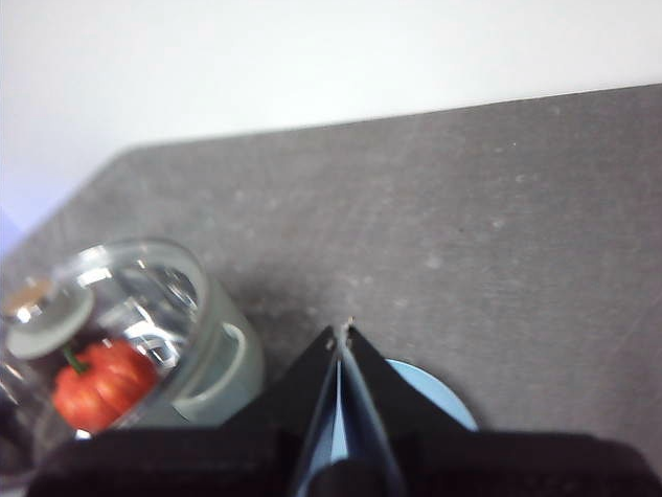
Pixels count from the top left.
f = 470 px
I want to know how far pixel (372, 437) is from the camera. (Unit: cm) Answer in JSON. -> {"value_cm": 8.4}
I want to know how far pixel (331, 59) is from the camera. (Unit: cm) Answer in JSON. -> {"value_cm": 76.6}
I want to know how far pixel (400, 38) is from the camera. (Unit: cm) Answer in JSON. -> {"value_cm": 70.5}
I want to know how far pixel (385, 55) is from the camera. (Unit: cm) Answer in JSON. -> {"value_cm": 73.2}
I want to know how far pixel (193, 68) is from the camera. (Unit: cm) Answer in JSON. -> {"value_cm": 86.8}
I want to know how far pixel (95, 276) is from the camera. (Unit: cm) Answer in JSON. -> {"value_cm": 46.3}
